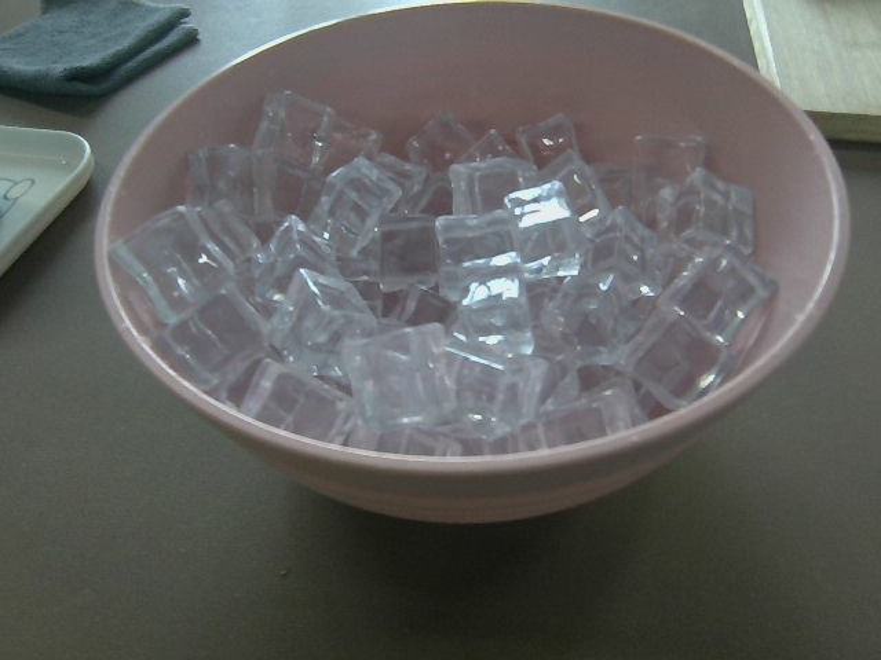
<question>The ice at pixel (395, 370) — depth, in millimetres?</question>
<answer>164 mm.</answer>
<question>The bowl — depth, in millimetres?</question>
<answer>258 mm.</answer>
<question>Width of the ice at pixel (395, 370) greater than 49 mm? (yes/no)</question>
<answer>No.</answer>
